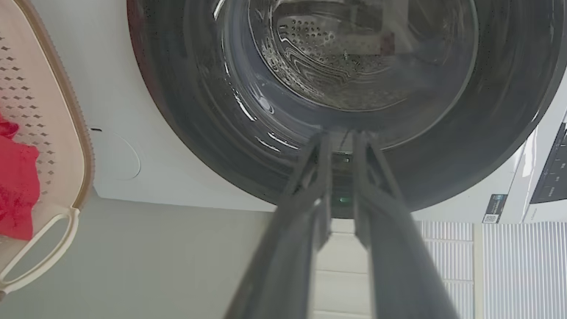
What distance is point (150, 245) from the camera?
2.992 feet

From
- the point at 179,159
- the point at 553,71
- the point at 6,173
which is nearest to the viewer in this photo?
the point at 553,71

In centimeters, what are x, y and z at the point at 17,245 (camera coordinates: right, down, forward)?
(-30.1, 9.7, 46.7)

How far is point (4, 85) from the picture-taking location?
46.8 centimetres

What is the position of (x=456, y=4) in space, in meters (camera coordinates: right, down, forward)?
(0.202, -0.182, 0.381)

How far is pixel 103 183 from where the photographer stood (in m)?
0.685

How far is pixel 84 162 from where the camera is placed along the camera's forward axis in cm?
52.0

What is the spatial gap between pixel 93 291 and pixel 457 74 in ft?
2.494

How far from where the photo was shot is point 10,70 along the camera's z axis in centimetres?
45.5

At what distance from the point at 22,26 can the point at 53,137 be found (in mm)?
145

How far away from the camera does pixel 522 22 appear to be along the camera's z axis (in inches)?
13.21

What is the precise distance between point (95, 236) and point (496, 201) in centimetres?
72.5

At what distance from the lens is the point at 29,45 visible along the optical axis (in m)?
0.433

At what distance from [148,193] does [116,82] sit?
8.47 inches

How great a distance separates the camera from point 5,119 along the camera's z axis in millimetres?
495

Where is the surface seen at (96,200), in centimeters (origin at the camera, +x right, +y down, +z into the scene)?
(-34.6, 7.4, 74.8)

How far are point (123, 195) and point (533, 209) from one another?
693 mm

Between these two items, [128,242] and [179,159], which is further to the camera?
[128,242]

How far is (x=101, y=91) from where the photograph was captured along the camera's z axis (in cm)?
55.4

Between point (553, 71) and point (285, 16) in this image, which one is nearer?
point (553, 71)

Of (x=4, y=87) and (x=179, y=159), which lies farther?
(x=179, y=159)

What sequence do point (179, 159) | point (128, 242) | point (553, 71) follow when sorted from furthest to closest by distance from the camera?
1. point (128, 242)
2. point (179, 159)
3. point (553, 71)

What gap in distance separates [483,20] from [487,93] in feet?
0.287
